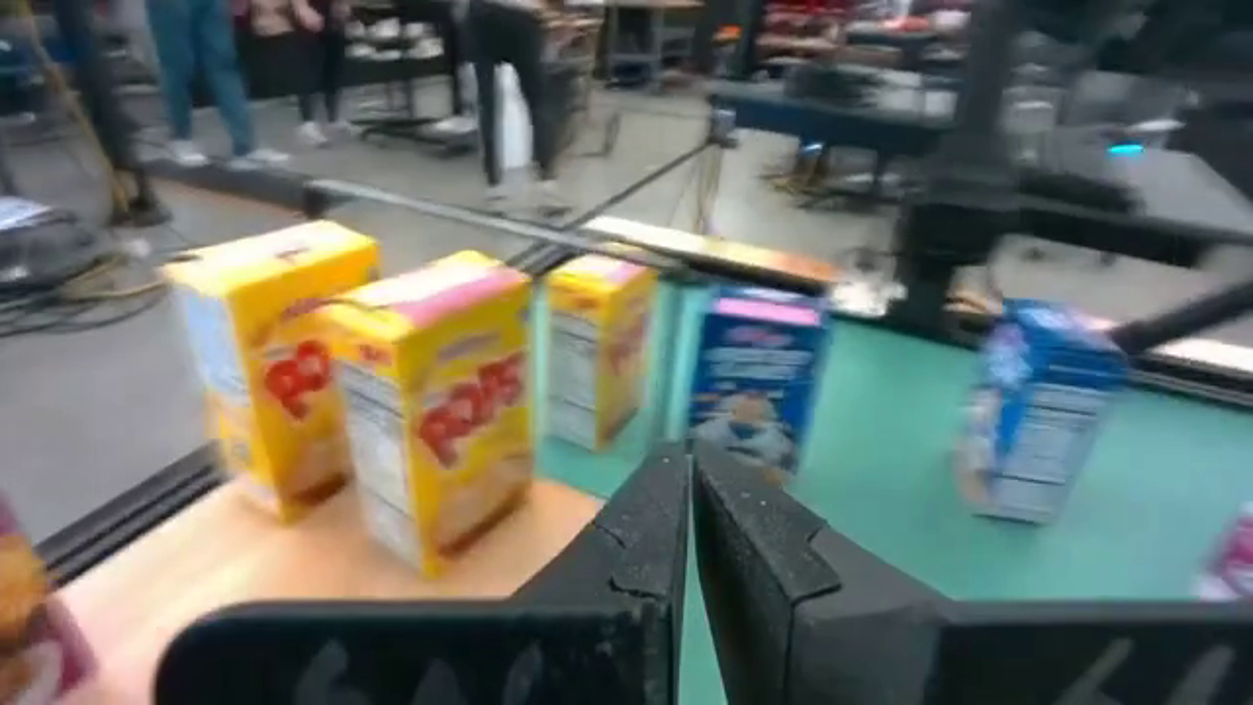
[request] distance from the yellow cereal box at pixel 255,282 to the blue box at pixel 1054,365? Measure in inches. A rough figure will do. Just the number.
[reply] 15
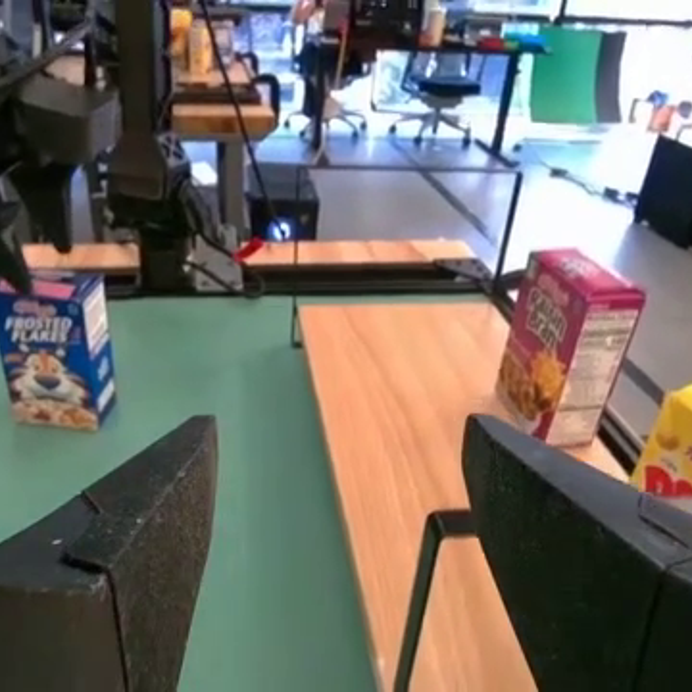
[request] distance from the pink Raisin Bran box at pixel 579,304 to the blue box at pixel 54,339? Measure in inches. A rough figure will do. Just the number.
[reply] 14
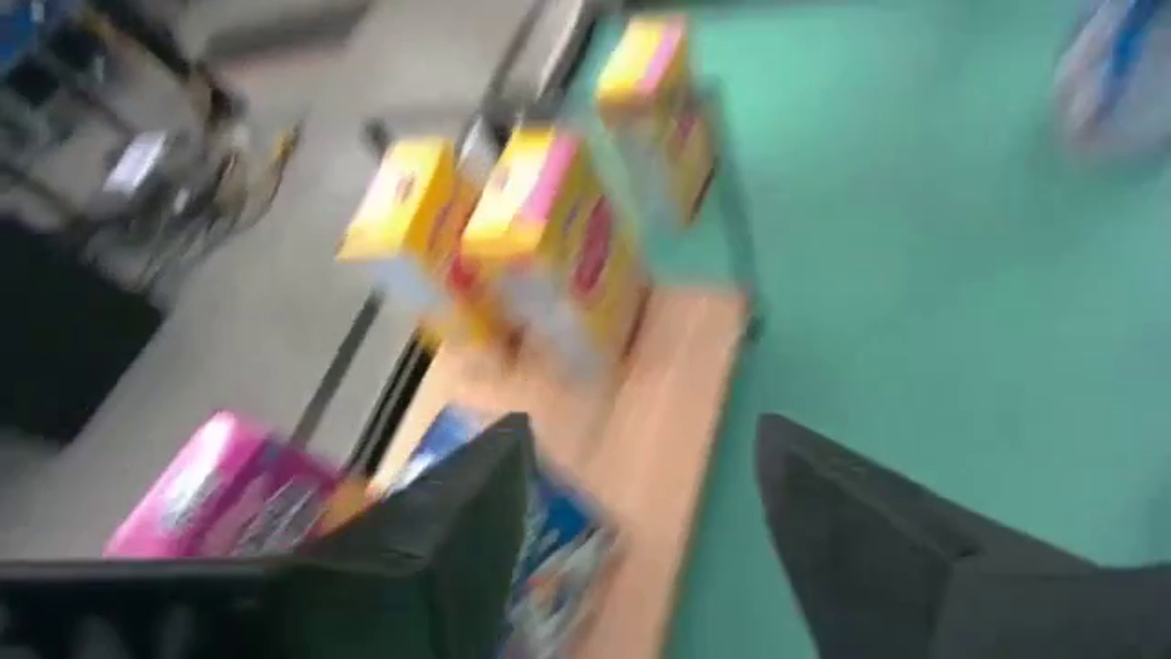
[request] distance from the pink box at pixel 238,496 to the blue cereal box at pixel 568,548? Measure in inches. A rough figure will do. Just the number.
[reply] 5
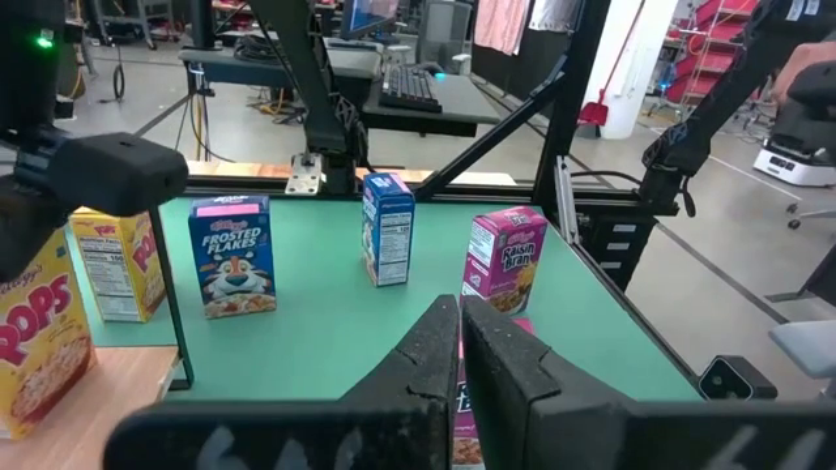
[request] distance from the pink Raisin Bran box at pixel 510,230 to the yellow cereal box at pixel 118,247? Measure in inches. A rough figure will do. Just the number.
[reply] 15
